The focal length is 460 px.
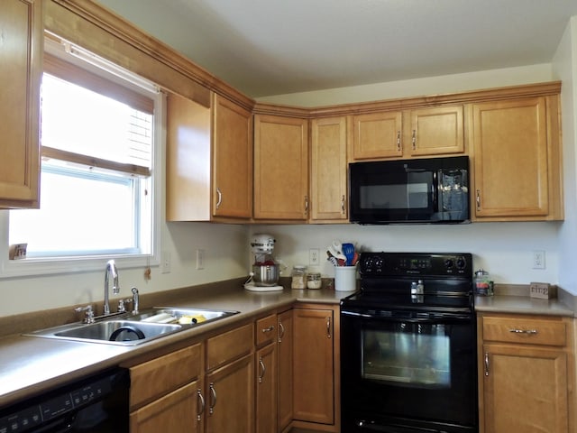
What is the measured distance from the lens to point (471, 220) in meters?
2.84

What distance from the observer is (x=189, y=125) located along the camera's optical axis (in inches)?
103

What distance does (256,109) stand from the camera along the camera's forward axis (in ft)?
10.2

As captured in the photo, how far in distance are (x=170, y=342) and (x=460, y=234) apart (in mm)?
2185

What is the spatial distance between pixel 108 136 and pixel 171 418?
1.39 m

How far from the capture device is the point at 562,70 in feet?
8.72

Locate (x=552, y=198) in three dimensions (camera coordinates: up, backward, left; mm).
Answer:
(109, -2686, -1555)

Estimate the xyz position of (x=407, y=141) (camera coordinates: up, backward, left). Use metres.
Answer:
(0.49, -2.98, -0.78)

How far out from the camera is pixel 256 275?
10.8 ft

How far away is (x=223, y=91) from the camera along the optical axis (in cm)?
271

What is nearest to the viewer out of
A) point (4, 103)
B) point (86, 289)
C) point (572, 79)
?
point (4, 103)

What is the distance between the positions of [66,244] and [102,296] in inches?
11.4

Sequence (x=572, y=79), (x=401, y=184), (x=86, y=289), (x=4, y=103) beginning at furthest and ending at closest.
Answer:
1. (x=401, y=184)
2. (x=572, y=79)
3. (x=86, y=289)
4. (x=4, y=103)

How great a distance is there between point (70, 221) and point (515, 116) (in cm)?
256

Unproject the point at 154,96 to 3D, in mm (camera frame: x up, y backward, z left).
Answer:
(681, -2576, 757)

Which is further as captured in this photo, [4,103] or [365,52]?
[365,52]

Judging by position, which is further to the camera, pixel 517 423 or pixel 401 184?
pixel 401 184

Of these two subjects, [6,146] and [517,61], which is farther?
[517,61]

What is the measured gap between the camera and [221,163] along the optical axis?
268 cm

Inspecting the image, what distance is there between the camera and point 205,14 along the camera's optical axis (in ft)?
7.60

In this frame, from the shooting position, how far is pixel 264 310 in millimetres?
2422

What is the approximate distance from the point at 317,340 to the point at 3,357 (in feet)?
5.85

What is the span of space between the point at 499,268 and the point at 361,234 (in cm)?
95
